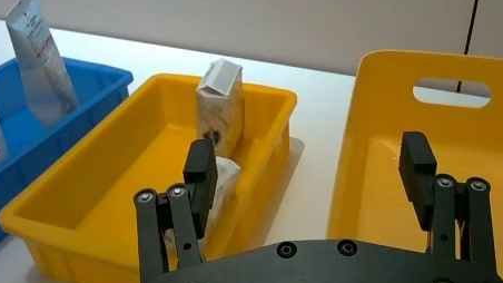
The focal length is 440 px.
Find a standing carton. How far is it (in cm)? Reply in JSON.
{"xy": [219, 105], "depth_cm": 42.0}
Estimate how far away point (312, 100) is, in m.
0.60
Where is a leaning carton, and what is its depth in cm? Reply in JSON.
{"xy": [225, 178], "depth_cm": 31.9}
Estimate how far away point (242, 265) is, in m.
0.12
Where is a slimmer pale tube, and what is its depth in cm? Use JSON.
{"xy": [39, 56], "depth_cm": 45.0}
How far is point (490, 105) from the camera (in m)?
0.47
